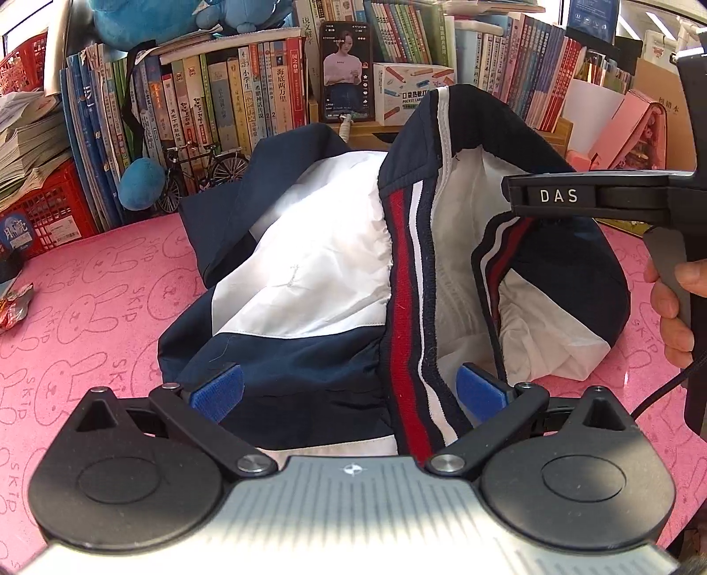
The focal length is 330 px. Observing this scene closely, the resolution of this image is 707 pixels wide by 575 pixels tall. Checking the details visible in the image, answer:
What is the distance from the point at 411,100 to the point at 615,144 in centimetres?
34.5

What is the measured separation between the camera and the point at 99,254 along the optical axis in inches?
14.66

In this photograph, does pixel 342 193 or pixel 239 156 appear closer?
pixel 342 193

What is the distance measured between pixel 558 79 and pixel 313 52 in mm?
459

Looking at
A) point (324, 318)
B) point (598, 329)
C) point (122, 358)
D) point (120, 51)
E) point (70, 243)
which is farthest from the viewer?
point (70, 243)

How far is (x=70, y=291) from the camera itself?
1.033 ft

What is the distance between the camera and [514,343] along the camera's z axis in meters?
0.230

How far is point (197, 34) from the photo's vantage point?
314mm

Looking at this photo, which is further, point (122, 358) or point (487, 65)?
point (487, 65)

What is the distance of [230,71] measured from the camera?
38.0 centimetres

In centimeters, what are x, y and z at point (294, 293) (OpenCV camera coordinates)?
(-3.5, 0.4, 19.8)

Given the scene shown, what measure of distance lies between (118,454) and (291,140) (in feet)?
0.956

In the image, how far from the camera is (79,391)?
8.52 inches

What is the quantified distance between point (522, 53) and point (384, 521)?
65.8 cm

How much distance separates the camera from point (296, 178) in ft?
0.976

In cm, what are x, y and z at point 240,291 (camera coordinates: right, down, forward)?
(-7.9, 0.4, 22.3)

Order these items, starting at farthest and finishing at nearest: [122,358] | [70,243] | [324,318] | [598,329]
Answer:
[70,243] → [122,358] → [598,329] → [324,318]

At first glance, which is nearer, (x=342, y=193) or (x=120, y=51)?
(x=342, y=193)

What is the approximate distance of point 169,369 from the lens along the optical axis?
210 mm

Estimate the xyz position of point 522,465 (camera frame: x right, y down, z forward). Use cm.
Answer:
(3.4, 3.6, 5.3)

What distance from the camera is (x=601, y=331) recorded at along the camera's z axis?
0.223m

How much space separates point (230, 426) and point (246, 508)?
156mm

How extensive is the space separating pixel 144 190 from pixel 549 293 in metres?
0.492
